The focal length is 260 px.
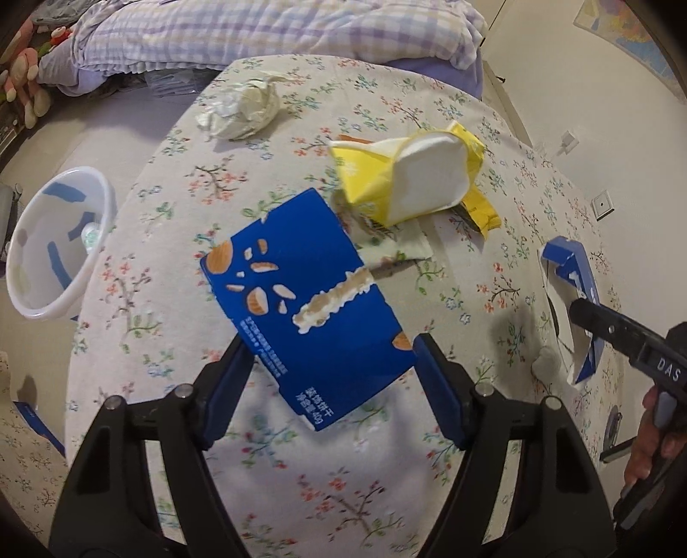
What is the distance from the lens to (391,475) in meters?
0.14

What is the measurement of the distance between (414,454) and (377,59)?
1.681 ft

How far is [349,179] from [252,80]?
16.1 centimetres

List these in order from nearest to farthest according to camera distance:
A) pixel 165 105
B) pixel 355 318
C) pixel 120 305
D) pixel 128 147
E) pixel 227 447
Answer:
pixel 355 318 → pixel 227 447 → pixel 120 305 → pixel 128 147 → pixel 165 105

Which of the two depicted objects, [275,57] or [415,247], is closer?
[415,247]

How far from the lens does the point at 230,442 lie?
0.416 feet

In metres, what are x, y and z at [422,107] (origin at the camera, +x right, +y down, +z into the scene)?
(0.121, -0.221, 0.295)

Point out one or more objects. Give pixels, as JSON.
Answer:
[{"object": "white bin", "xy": [63, 295]}]

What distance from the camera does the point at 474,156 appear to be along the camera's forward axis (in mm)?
155

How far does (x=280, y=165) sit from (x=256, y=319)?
15.9cm

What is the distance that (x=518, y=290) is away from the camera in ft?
0.70

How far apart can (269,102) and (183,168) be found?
0.10m

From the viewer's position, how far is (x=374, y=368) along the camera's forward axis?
105 millimetres

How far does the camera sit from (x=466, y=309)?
19.3 cm

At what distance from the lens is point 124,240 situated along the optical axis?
6.55 inches

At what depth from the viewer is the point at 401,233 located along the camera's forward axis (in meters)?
0.20

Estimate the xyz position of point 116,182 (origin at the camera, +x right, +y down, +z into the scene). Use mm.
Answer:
(-595, -240, 514)

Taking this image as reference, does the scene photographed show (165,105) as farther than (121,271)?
Yes
